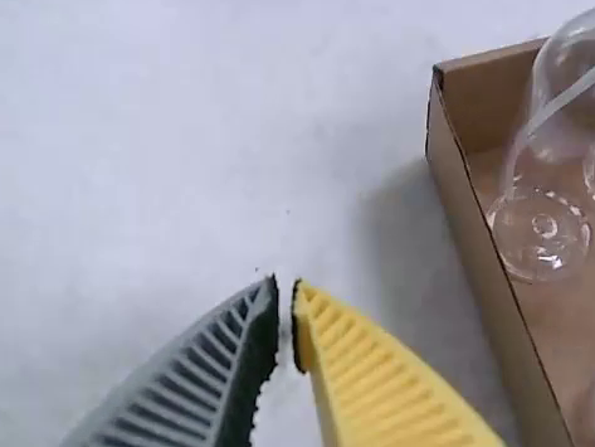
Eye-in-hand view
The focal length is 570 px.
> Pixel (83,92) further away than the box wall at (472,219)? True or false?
true
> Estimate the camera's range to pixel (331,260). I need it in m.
That's 0.204 metres.
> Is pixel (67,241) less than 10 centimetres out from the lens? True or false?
false
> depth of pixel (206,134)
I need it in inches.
The camera is 9.3 inches from pixel (206,134).
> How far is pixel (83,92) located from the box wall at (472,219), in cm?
~18.3 centimetres
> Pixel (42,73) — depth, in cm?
26.6 centimetres, roughly.
